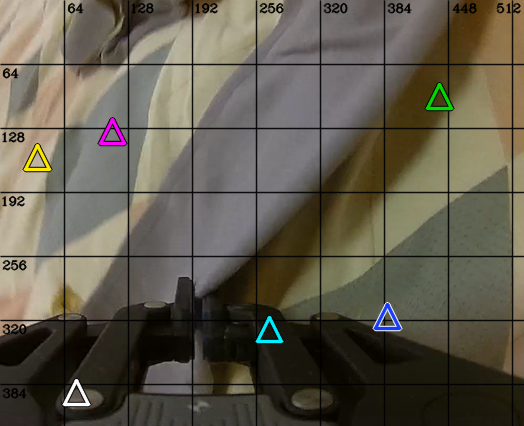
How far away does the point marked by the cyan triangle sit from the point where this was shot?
roughly 0.093 metres
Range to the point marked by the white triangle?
roughly 0.058 metres
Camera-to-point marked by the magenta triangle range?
roughly 0.268 metres
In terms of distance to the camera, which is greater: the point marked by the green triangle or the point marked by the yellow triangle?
the point marked by the yellow triangle
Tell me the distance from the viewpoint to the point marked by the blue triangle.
roughly 0.139 metres
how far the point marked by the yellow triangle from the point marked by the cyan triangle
roughly 0.331 metres
